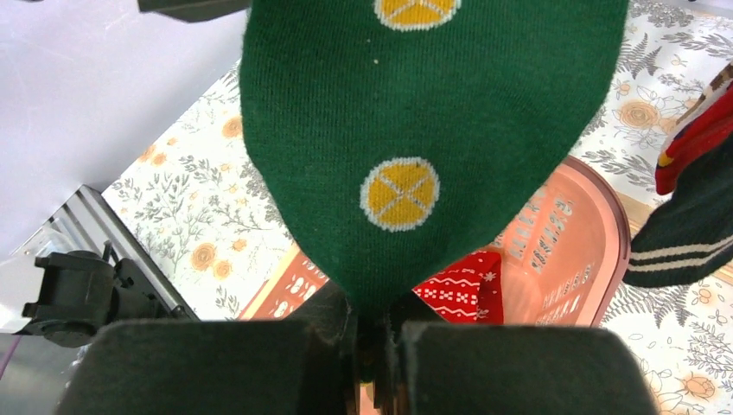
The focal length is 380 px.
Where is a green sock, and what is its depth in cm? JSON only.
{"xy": [421, 101], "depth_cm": 7.6}
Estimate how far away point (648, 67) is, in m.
0.459
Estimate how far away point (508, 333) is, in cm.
3.3
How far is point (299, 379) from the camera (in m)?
0.033
